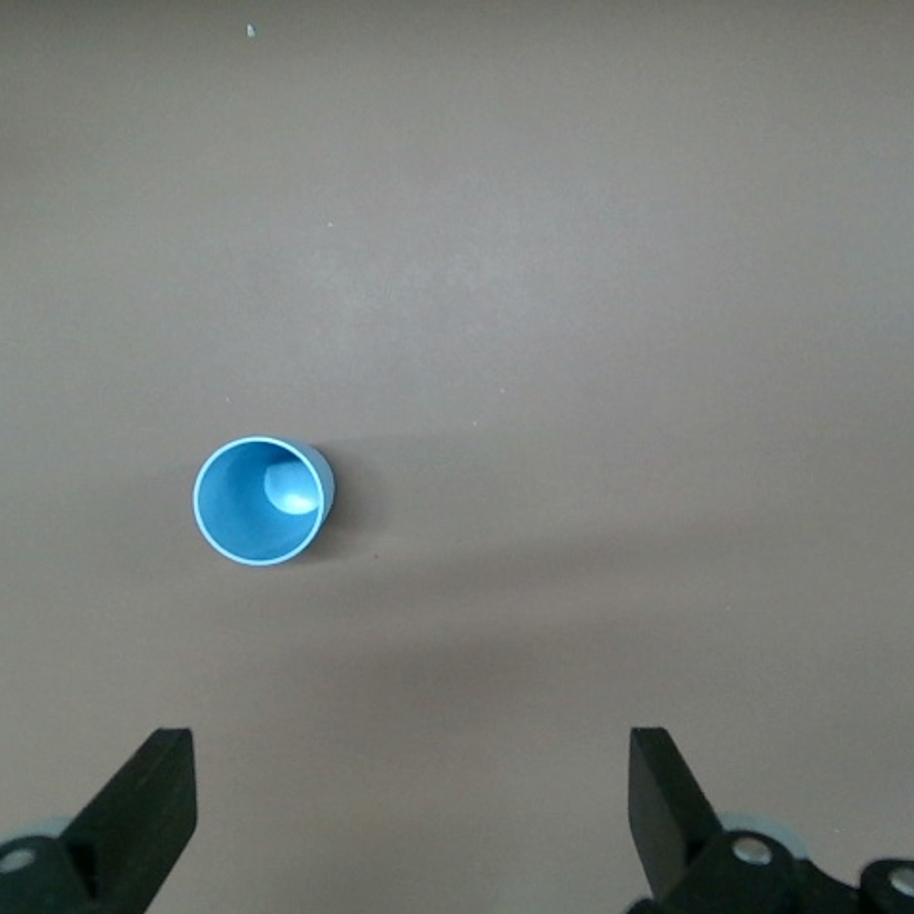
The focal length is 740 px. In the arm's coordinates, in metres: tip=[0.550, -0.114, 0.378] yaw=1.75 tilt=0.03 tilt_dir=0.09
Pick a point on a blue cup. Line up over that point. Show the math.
Blue cup: pixel (261, 494)
Spot straight below the gripper: (449, 489)
Error right in the image ≈ -0.135 m
Error up in the image ≈ 0.000 m
Image right, in the arm's axes = (cos(yaw), sin(yaw)) = (cos(1.75), sin(1.75)) = (-0.178, 0.984)
Image up, in the arm's axes = (-sin(yaw), cos(yaw)) = (-0.984, -0.178)
Move = error right × image right + error up × image up = -0.135 × (-0.178, 0.984) + 0.000 × (-0.984, -0.178) = (0.024, -0.133) m
Goal = tip + move = (0.550, -0.114) + (0.024, -0.133) = (0.574, -0.247) m
Distance to move = √(0.024² + (-0.133)²) = 0.135 m
Lined up before the move (within 0.02 m)? 0.135 ≥ 0.02, so no
